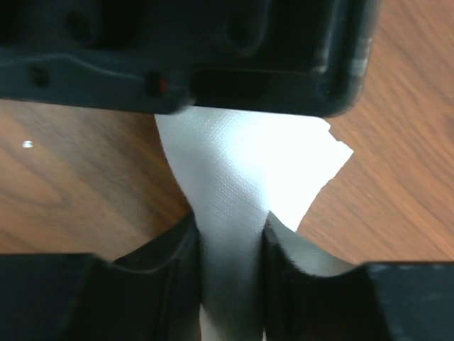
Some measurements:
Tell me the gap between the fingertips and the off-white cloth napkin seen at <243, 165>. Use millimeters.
45 mm
